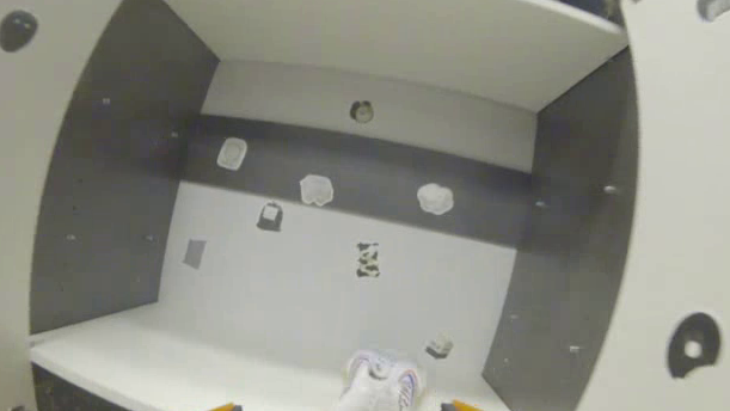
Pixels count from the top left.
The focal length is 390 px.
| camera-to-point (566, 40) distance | 0.338 metres |
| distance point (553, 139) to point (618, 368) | 0.358 metres |
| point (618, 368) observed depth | 0.196 metres |
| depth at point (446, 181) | 0.541 metres |
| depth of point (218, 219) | 0.539 metres |
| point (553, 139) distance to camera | 0.464 metres |
